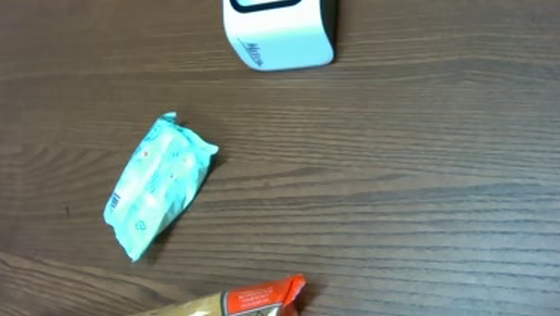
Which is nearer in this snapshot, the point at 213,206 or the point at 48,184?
the point at 213,206

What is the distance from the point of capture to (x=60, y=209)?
525mm

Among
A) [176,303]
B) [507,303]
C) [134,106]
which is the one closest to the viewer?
[507,303]

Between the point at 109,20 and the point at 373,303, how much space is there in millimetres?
448

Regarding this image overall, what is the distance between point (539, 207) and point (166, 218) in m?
0.308

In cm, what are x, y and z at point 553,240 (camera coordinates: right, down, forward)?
(19.0, 5.7, 31.9)

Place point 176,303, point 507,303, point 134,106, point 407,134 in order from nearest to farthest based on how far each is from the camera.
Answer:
1. point 507,303
2. point 407,134
3. point 176,303
4. point 134,106

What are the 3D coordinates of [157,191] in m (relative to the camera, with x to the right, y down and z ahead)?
(-0.110, 0.031, 0.445)

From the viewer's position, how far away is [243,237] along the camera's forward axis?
1.384ft

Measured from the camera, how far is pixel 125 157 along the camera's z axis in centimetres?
51.0

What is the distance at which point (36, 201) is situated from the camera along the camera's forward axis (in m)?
0.543

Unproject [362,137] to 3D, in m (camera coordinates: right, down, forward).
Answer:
(0.070, -0.017, 0.405)

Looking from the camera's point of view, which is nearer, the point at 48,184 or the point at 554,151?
the point at 554,151

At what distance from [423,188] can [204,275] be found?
0.665 ft

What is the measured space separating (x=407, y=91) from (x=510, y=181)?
0.366 feet

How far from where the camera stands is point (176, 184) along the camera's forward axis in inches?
17.45

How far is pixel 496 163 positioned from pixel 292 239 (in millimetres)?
172

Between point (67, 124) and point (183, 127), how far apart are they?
0.161 m

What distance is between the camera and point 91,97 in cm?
56.0

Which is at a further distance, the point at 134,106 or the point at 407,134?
the point at 134,106

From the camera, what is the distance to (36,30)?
0.642 metres

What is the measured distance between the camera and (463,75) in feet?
1.262

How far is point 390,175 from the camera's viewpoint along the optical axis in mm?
384
